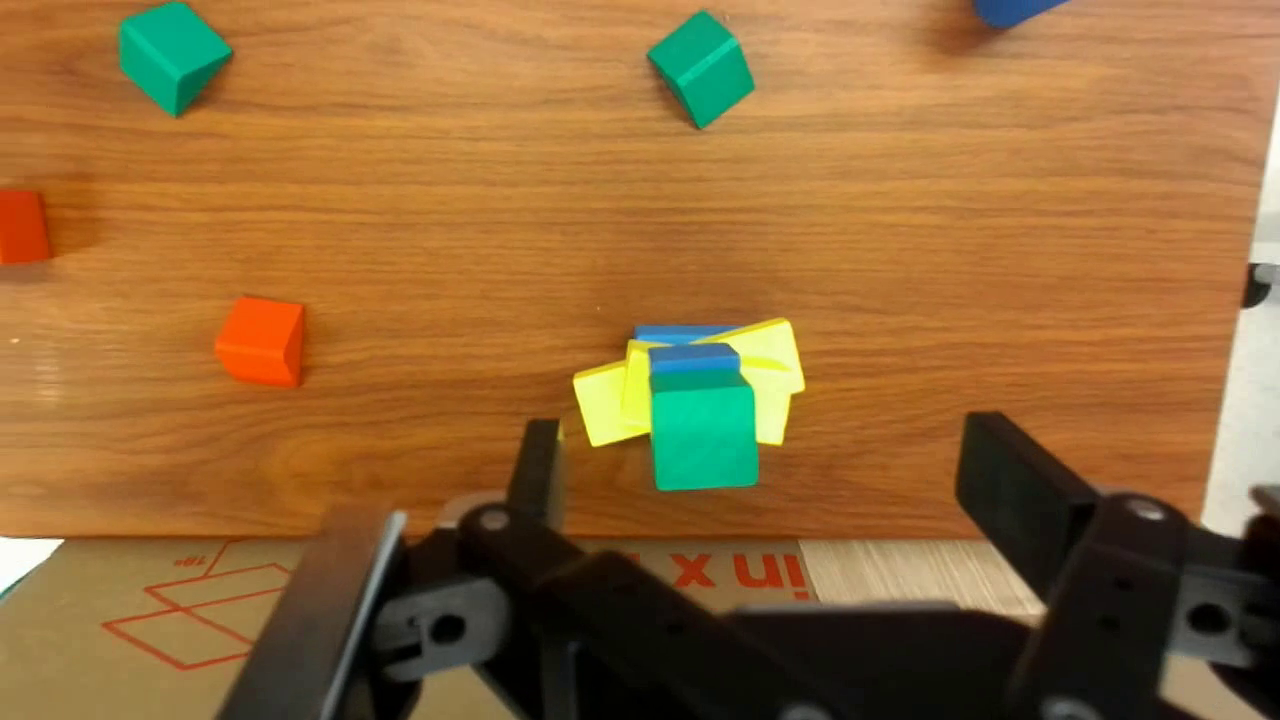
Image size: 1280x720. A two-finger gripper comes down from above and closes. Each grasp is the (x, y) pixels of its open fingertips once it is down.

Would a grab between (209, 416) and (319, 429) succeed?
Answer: No

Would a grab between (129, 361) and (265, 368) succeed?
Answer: No

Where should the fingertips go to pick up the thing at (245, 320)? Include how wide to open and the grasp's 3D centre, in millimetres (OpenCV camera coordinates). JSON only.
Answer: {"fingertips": [[208, 335], [325, 351]], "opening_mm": 53, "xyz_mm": [-172, -9, 337]}

